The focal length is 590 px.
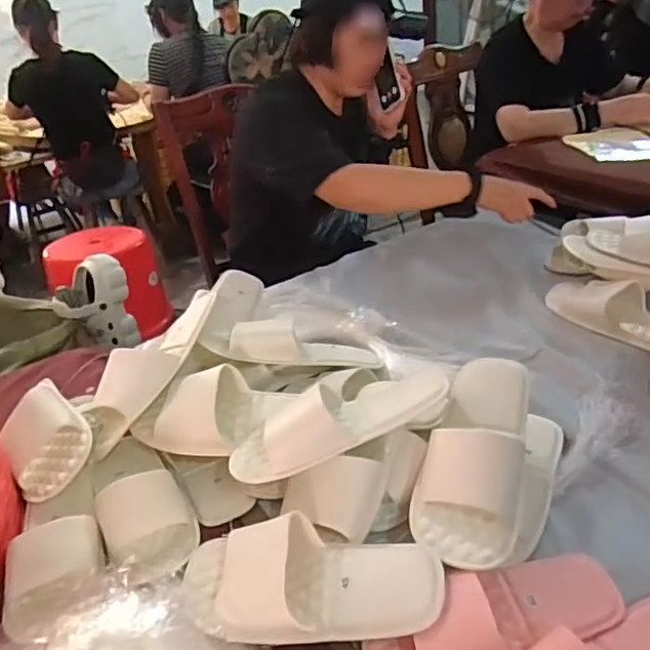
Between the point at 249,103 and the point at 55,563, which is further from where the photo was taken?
the point at 249,103

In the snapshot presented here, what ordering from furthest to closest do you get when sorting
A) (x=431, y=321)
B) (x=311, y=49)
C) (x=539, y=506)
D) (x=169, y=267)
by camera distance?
(x=169, y=267) → (x=311, y=49) → (x=431, y=321) → (x=539, y=506)

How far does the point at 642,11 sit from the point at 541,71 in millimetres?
954

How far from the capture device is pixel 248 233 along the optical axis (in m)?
1.30

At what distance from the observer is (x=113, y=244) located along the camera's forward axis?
1359 millimetres

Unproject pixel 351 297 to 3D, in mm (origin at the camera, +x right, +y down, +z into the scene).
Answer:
(46, -48, 1040)

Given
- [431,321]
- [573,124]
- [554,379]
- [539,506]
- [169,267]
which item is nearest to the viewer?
[539,506]

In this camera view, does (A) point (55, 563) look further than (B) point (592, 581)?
Yes

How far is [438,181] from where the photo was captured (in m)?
1.02

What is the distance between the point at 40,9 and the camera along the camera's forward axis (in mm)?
1954

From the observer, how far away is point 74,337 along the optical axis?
1175mm

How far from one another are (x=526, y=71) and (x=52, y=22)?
1552mm

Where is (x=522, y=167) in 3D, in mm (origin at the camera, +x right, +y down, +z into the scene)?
(416, -332, 1240)

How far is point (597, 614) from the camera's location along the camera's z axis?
20.18 inches

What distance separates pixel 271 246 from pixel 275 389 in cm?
54.1

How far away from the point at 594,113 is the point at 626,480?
3.180ft

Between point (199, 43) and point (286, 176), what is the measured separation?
3.882 feet

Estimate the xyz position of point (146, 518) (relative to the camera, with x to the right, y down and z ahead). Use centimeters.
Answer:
(-19.8, 21.4, 65.2)

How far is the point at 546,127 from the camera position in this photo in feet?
4.32

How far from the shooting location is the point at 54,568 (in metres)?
0.60

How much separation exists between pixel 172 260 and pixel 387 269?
1.62 metres

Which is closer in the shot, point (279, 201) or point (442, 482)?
point (442, 482)

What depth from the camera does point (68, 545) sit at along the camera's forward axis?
0.61 m
